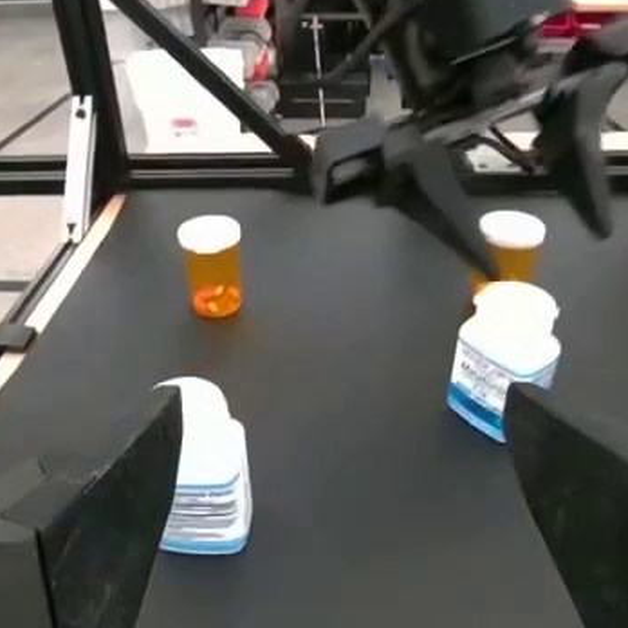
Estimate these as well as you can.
Query: If this photo were printed and then turned round through a half circle, which side would the round white cap at (208, 233) be on, left or right?
Result: right
Query: Sorting detections by x ascending, would the white bottle at (509, 345) come before or after an object sitting exactly at the image centre?
Result: after
Query: Seen from the camera, is the motion right or left when the hand shifts sideways from where the round white cap at (208, 233) is to where the white bottle at (509, 345) is?
Result: right
